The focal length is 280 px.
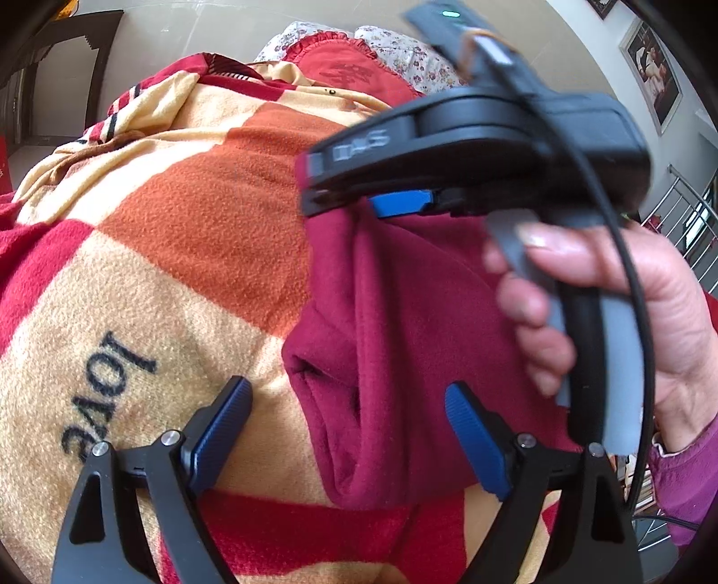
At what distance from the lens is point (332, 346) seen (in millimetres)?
107

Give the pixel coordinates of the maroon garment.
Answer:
(395, 315)

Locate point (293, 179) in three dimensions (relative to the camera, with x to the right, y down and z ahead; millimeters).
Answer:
(-39, -94, 186)

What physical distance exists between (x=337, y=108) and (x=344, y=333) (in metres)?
0.330

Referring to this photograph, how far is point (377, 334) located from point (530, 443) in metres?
0.068

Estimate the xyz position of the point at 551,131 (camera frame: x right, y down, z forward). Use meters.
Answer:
(0.051, -0.044, 0.043)

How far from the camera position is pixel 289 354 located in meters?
0.108

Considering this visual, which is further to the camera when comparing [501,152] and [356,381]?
[356,381]

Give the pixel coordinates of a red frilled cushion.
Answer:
(346,63)

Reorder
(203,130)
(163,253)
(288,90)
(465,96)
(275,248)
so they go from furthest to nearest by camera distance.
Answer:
1. (288,90)
2. (203,130)
3. (275,248)
4. (163,253)
5. (465,96)

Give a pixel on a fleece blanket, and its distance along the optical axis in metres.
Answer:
[189, 225], 0.116 metres

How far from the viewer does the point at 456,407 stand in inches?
3.85

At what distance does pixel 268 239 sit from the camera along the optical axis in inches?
5.66

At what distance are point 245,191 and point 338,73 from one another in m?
0.629

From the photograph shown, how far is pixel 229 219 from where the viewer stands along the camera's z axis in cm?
13.3

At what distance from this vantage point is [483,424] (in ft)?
0.255

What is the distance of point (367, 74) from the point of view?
1.708 ft

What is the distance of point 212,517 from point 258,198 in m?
0.167

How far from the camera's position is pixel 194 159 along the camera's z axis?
143 mm
